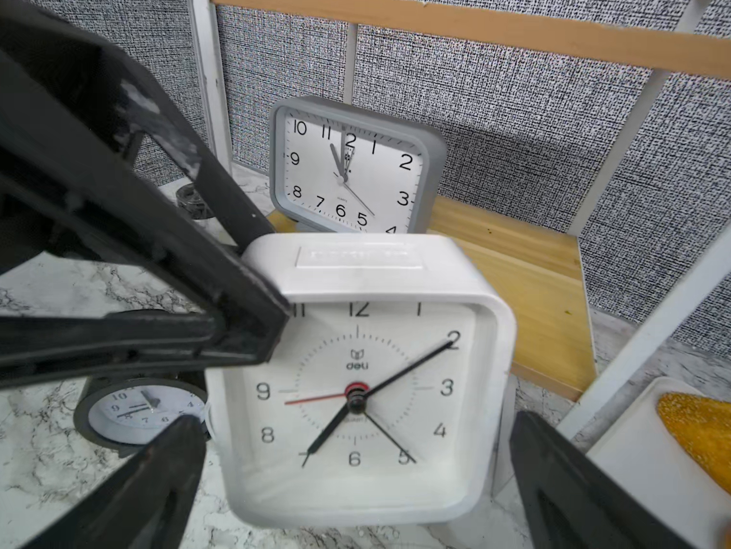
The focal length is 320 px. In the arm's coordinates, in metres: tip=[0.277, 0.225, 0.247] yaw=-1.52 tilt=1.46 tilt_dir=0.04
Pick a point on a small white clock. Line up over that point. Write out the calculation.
Small white clock: at (355, 429)
Spot straight below the gripper: (352, 491)
Gap right in the picture ≈ -0.002 m
Gap up in the picture ≈ 0.009 m
Picture right, in the arm's axes = (cos(yaw), sin(yaw)) = (cos(-1.52), sin(-1.52)) = (0.051, -0.999)
Picture up, in the arm's axes = (-sin(yaw), cos(yaw)) = (0.999, 0.051)
Move = gap right * picture right + gap up * picture up = -0.002 * (0.051, -0.999) + 0.009 * (0.999, 0.051) = (0.009, 0.002) m
Goal = tip + move = (0.277, 0.225) + (0.009, 0.002) = (0.286, 0.227) m
Distance to move = sqrt(0.009^2 + 0.002^2) = 0.009 m
Already lined up (within 0.02 m)? 0.009 < 0.02, so yes
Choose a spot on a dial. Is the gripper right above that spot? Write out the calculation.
Dial: at (351, 171)
Spot straight below the gripper: (352, 491)
Gap right in the picture ≈ -0.008 m
Gap up in the picture ≈ 0.210 m
Picture right, in the arm's axes = (cos(yaw), sin(yaw)) = (cos(-1.52), sin(-1.52)) = (0.051, -0.999)
Picture up, in the arm's axes = (-sin(yaw), cos(yaw)) = (0.999, 0.051)
Move = gap right * picture right + gap up * picture up = -0.008 * (0.051, -0.999) + 0.210 * (0.999, 0.051) = (0.209, 0.019) m
Goal = tip + move = (0.277, 0.225) + (0.209, 0.019) = (0.486, 0.244) m
Distance to move = sqrt(0.209^2 + 0.019^2) = 0.210 m
Lined up (within 0.02 m)? 0.210 >= 0.02, so no
